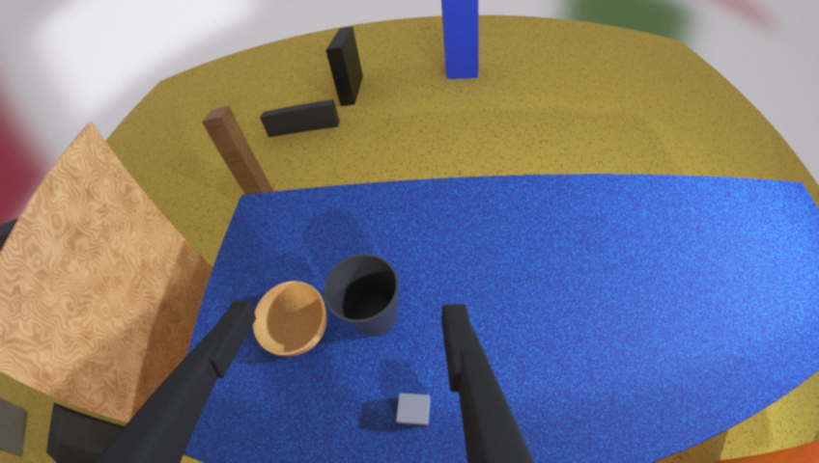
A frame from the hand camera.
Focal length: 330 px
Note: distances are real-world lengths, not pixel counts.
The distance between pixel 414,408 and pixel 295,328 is 206 mm.
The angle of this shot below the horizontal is 53 deg.
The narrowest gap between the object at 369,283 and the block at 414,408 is 83 mm.
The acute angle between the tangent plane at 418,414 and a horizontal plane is 0 deg.
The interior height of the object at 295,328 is 42 mm.
